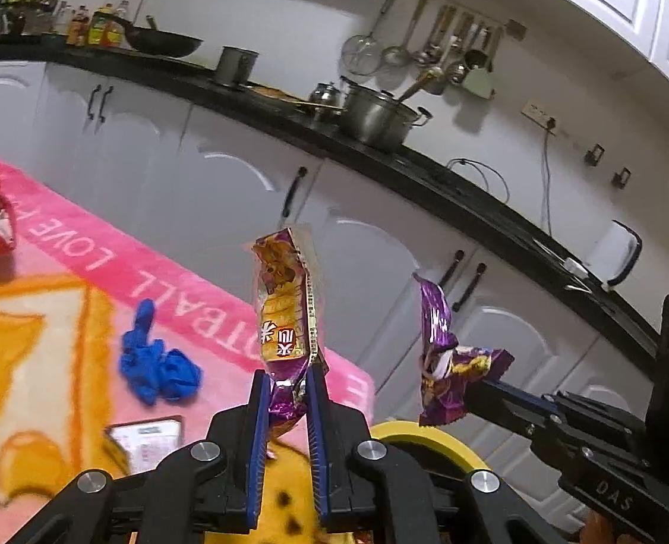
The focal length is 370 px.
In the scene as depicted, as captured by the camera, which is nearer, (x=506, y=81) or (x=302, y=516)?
(x=302, y=516)

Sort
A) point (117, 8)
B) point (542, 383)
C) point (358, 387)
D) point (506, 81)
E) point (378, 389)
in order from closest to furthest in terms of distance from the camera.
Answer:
point (358, 387)
point (542, 383)
point (378, 389)
point (506, 81)
point (117, 8)

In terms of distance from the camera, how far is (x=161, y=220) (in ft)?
3.226

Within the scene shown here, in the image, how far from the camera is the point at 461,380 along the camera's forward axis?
0.559 feet

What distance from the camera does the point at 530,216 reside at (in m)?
1.186

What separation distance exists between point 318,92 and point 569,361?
3.591ft

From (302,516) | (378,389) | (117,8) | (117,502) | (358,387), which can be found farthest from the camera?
(117,8)

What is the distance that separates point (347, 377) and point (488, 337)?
0.536 m

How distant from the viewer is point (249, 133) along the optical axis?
2.713 feet

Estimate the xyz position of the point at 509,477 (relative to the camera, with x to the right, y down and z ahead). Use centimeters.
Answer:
(55.5, 60.0, 89.0)

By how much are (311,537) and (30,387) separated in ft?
0.794

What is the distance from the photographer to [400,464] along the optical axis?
73 mm

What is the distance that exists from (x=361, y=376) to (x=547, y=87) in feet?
4.084

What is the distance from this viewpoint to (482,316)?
0.791 m

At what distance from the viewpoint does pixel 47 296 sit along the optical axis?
0.901 ft

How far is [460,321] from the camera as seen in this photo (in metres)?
0.811

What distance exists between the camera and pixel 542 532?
5.0 centimetres

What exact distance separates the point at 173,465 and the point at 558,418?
0.545 feet

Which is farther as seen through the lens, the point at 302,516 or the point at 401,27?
the point at 401,27

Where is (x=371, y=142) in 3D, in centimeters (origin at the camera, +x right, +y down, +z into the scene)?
(11.9, -38.8, 105.7)

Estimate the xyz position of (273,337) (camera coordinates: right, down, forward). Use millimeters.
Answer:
(-22, 24, 132)

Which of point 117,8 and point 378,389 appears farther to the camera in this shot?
point 117,8

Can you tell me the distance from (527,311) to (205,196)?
84.8 centimetres
